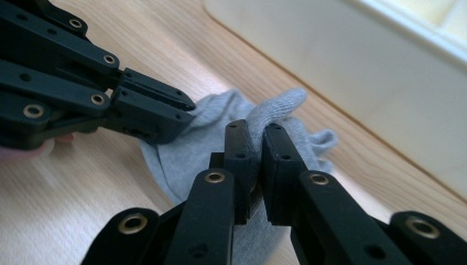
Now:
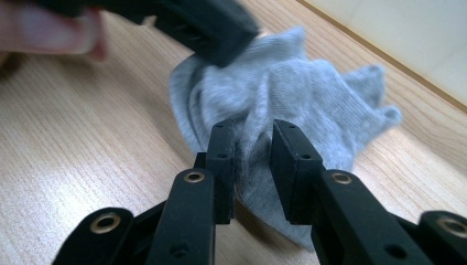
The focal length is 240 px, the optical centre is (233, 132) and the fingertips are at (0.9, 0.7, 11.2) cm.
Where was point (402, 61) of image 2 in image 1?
[344, 108]
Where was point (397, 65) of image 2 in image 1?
[340, 111]
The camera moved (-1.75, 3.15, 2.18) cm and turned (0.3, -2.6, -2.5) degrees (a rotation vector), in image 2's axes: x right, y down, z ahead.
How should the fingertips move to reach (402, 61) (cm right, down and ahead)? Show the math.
In image 1: (344, 108)
Lens distortion: small
Without the rotation = (344, 108) rotated by (-0.3, 2.6, 2.5) degrees = (358, 114)
Parallax in y = 114 − 61 = 53 px
Pixels from centre = 114 − 132 = -18 px
Depth = (focal length × move down − pixels from centre × move ahead) ÷ parallax = (240 × 3.15 − (-18) × 2.18) ÷ 53 = (756 − (-39.24)) ÷ 53 = 795.24 ÷ 53 = 15.0 cm
Right of the camera ≈ 10.7 cm
Down from the camera ≈ -4.5 cm
Offset = (right, down, depth) − fingertips = (10.7, -4.5, 15.0) − (0.9, 0.7, 11.2) = (9.8, -5.2, 3.8) cm
Is that point where the fingertips would close? no
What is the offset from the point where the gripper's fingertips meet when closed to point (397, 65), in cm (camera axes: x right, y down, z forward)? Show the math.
In image 1: (340, 111)
Lens distortion: small
Without the rotation = (340, 111) rotated by (-0.3, 2.6, 2.5) degrees = (354, 117)
Parallax in y = 117 − 65 = 52 px
Pixels from centre = 117 − 132 = -15 px
Depth = (focal length × move down − pixels from centre × move ahead) ÷ parallax = (240 × 3.15 − (-15) × 2.18) ÷ 52 = (756 − (-32.7)) ÷ 52 = 788.7 ÷ 52 = 15.2 cm
Right of the camera = (x − centre x) × depth ÷ focal length = (397 − 233) × 15.2 ÷ 240 = 10.4 cm
Down from the camera = (y − centre y) × depth ÷ focal length = (65 − 132) × 15.2 ÷ 240 = -4.2 cm
Offset = (right, down, depth) − fingertips = (10.4, -4.2, 15.2) − (0.9, 0.7, 11.2) = (9.5, -4.9, 4.0) cm
Is that point where the fingertips would close? no
